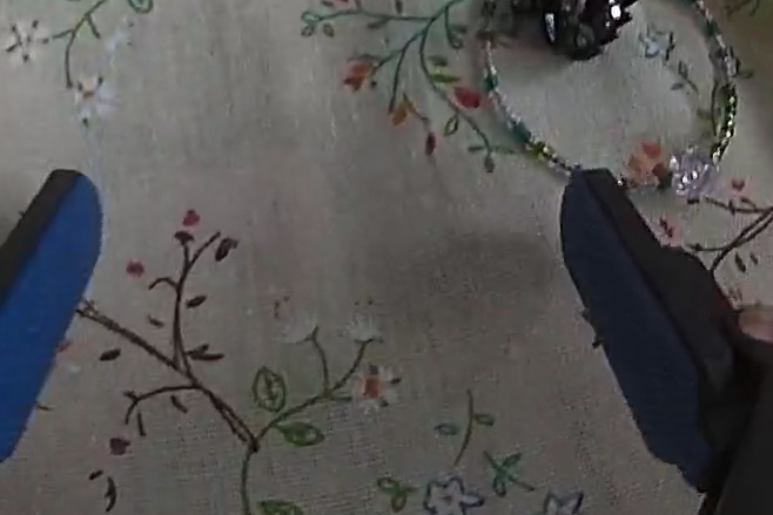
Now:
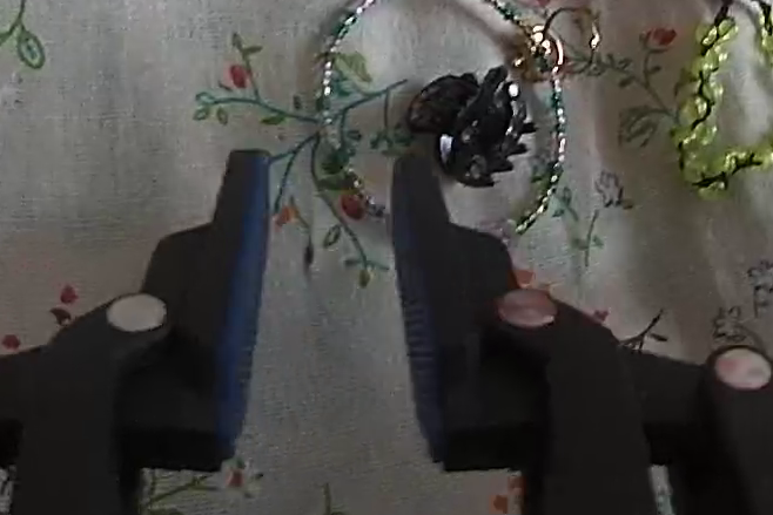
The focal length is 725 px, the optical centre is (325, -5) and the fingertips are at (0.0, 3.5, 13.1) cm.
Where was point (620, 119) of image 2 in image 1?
out of view
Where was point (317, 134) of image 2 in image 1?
[423, 31]
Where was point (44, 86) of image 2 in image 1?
[154, 26]
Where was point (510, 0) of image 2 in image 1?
out of view
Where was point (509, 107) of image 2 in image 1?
out of view
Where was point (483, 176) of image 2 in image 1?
[591, 47]
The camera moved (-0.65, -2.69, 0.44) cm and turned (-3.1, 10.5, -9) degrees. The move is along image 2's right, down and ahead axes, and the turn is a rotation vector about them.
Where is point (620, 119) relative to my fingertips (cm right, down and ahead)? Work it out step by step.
In image 1: out of view, so can't triangulate
Depth by eye ≈ 16.2 cm
Right of the camera ≈ 7.1 cm
Down from the camera ≈ 3.0 cm
From the fingertips = (right, down, depth) - fingertips = (7.1, 3.0, 16.2) - (0.0, 3.5, 13.1) = (7.1, -0.5, 3.1) cm
Would closing now pinch that exact spot? no
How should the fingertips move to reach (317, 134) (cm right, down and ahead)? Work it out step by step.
In image 1: (423, 31)
Lens distortion: small
Without the rotation = (423, 31) rotated by (3.1, -10.5, 9) degrees = (286, -4)
Parallax in y = -4 - 134 = -138 px
Pixels from centre = -4 - (-5) = 1 px
Depth = (focal length · move down - pixels from centre · move ahead) / parallax = (725 · (-2.69) - 1 · 0.44) / (-138) = (-1950.25 - 0.44) / (-138) = -1950.69 / (-138) = 14.1 cm
Right of the camera = (x - centre x) · depth / focal length = (317 - 325) · 14.1 / 725 = -0.2 cm
Down from the camera = (y - centre y) · depth / focal length = (134 - (-5)) · 14.1 / 725 = 2.7 cm
From the fingertips = (right, down, depth) - fingertips = (-0.2, 2.7, 14.1) - (0.0, 3.5, 13.1) = (-0.2, -0.8, 1.0) cm
Would closing now pinch that exact spot? maybe
